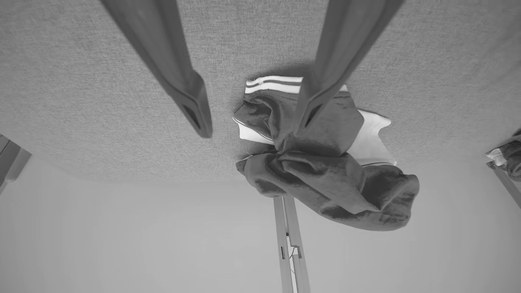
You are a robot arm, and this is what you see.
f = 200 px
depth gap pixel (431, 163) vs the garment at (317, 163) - 23.0 centimetres
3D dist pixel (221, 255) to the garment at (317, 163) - 54.5 centimetres
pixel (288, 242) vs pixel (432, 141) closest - Pixel (432, 141)
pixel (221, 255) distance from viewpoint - 61.1 centimetres
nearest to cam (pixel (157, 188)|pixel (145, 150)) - Pixel (145, 150)
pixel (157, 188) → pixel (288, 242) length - 48.8 centimetres
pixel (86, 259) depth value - 56.9 centimetres
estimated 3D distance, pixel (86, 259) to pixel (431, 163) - 95.1 centimetres
